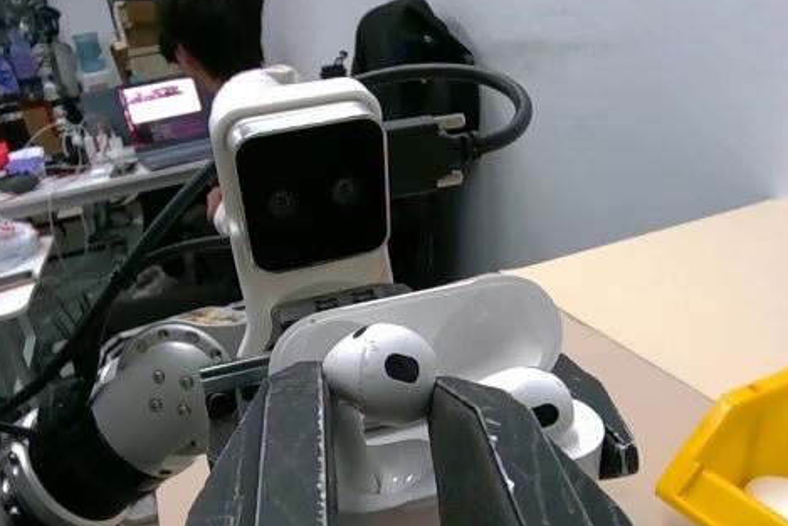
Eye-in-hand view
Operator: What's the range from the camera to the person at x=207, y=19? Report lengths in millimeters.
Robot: Its depth is about 1220 mm.
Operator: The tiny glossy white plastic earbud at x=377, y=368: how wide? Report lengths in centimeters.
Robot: Something like 1.6 cm.
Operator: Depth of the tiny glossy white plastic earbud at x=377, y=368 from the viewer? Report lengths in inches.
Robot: The camera is 3.8 in from the tiny glossy white plastic earbud at x=377, y=368.
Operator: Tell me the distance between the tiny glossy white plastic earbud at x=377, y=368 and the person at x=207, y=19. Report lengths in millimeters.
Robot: Somewhere around 1302 mm.
